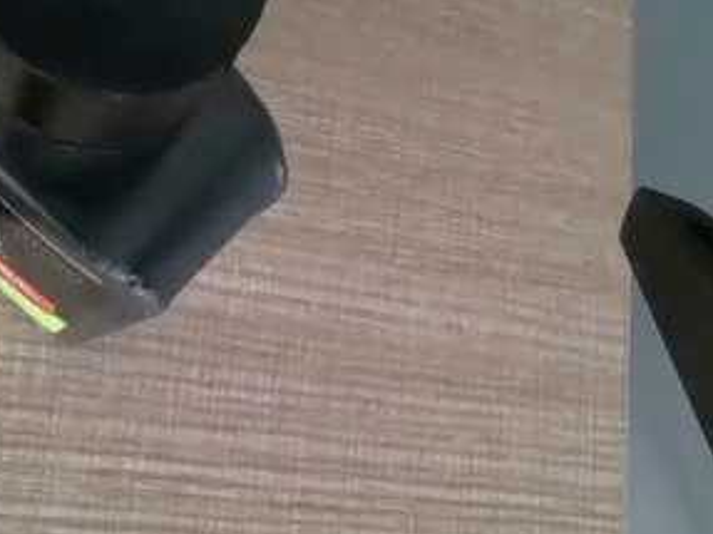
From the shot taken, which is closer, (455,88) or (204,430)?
(204,430)

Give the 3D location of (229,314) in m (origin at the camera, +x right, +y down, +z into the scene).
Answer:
(-0.033, 0.012, 0.207)

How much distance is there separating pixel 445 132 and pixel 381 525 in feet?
0.372

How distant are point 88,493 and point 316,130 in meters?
0.113

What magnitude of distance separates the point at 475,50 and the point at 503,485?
0.424 feet

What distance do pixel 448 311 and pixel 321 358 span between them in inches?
1.64

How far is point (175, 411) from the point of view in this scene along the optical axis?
19.6 centimetres

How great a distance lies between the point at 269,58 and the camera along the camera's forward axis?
22.3 cm

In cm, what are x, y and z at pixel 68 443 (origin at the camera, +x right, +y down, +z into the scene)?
(-6.8, 4.2, 18.4)

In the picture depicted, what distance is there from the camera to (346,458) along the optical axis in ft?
0.703

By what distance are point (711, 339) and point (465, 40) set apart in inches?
6.57

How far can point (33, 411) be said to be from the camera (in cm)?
18.2

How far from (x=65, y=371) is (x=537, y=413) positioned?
0.438 feet

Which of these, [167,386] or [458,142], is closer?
[167,386]

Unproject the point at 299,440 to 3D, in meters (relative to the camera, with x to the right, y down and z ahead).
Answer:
(-0.015, 0.045, 0.209)

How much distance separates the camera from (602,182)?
0.268 m

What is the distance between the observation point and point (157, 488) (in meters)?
0.192

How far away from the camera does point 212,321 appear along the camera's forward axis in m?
0.204

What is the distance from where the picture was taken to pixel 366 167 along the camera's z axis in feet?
0.761

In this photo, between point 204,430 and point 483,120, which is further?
point 483,120

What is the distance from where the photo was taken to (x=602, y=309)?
0.849 ft
